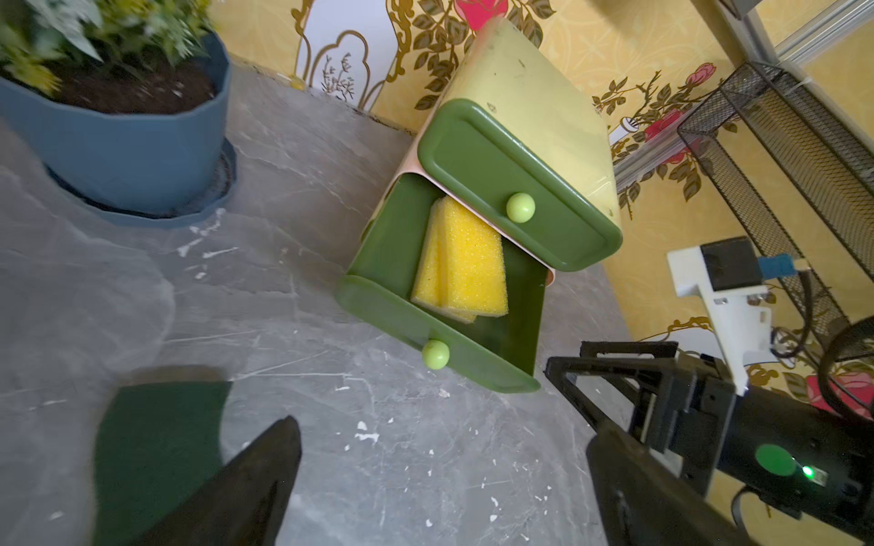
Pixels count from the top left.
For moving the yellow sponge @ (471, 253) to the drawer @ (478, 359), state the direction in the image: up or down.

Down.

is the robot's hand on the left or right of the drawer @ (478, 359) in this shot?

Left.

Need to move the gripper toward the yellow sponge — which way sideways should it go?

Right.

